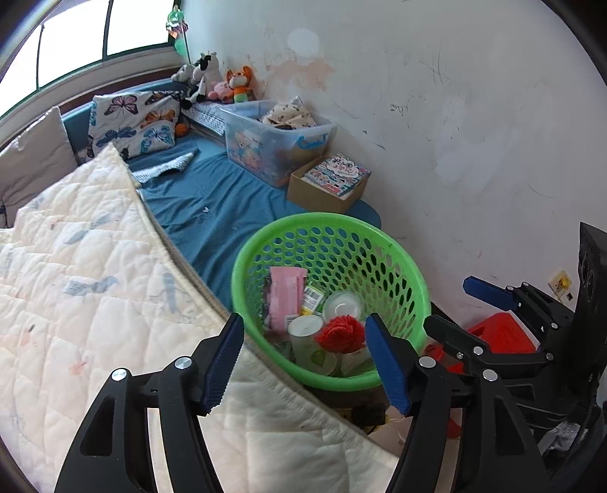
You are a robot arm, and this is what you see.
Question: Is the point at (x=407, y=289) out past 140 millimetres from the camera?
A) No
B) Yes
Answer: B)

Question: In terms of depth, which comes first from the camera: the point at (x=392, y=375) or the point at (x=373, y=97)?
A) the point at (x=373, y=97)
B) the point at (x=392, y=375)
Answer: B)

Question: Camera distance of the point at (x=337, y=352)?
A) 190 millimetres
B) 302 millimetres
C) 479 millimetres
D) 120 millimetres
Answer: B)

